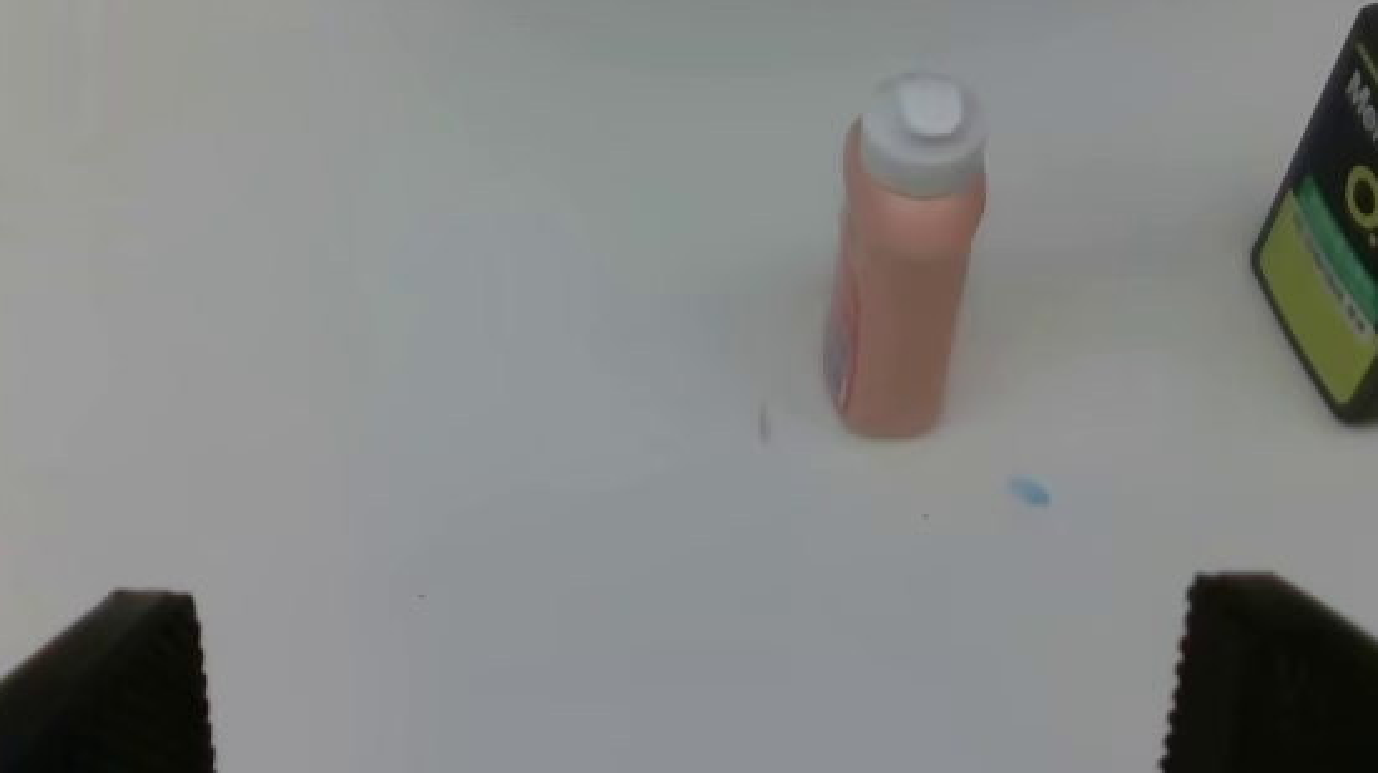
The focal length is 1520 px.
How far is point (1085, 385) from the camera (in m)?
0.43
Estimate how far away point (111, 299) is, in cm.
46.0
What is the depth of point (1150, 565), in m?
0.40
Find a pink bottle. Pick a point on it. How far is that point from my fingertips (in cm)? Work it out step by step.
Where the fingertips would meet: pixel (685, 635), depth ≈ 12.4 cm
Pink bottle: pixel (912, 159), depth ≈ 34.2 cm
Forward = object depth - fingertip depth = 34.2 - 12.4 = 21.8 cm
Right of the fingertips ≈ 5.7 cm
Down from the fingertips ≈ -5.4 cm
Total distance = √(forward² + right² + down²) = √(21.8² + 5.7² + (-5.4)²) = 23.2 cm
